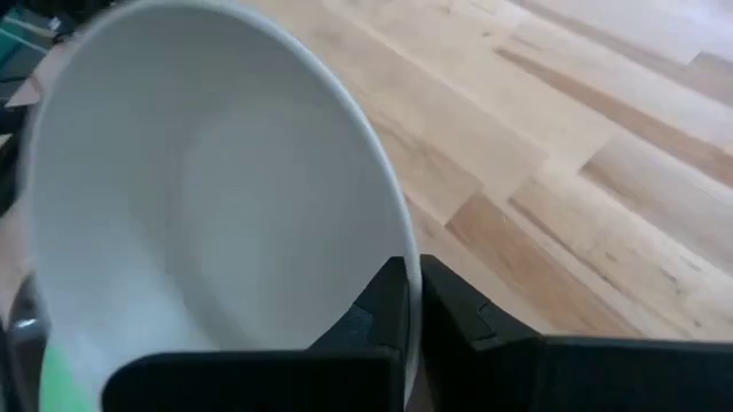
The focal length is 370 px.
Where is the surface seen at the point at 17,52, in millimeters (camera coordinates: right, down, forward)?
(-595, -257, 615)

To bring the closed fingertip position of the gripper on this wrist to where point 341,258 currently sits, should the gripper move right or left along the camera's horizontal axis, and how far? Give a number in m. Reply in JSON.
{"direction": "left", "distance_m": 0.023}

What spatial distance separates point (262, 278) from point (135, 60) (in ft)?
0.317

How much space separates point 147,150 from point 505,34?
281 millimetres

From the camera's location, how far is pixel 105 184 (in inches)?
6.29

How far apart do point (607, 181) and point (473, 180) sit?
90 mm

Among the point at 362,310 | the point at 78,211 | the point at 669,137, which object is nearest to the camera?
the point at 362,310

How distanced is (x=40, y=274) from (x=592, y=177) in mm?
312

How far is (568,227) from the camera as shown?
0.256m

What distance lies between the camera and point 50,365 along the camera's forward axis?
351 millimetres

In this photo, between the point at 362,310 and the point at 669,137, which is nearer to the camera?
the point at 362,310

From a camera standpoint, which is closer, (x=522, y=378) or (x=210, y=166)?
(x=522, y=378)

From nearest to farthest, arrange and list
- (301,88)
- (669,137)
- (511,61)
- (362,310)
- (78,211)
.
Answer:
(362,310)
(301,88)
(78,211)
(669,137)
(511,61)

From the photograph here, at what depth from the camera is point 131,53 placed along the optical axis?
0.128m

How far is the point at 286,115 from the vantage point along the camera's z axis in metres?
0.135

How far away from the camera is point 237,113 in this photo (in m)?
0.145

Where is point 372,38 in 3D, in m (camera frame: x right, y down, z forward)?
(-0.002, -0.162, 0.358)

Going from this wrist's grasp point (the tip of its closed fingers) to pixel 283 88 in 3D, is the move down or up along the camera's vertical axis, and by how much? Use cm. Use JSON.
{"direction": "up", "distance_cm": 6.0}

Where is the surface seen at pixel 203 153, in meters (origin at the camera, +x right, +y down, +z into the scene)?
(-0.073, -0.022, 0.158)

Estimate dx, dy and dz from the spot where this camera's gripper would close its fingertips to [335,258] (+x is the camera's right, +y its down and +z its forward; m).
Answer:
(-0.026, 0.001, 0.033)

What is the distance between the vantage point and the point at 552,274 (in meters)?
0.252

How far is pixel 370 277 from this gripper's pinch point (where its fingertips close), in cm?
2.6

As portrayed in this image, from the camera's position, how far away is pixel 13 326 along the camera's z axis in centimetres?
41.4

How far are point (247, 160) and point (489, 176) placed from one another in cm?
19.2

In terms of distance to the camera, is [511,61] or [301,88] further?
[511,61]

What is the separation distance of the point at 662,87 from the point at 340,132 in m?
0.256

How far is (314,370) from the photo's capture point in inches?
1.35
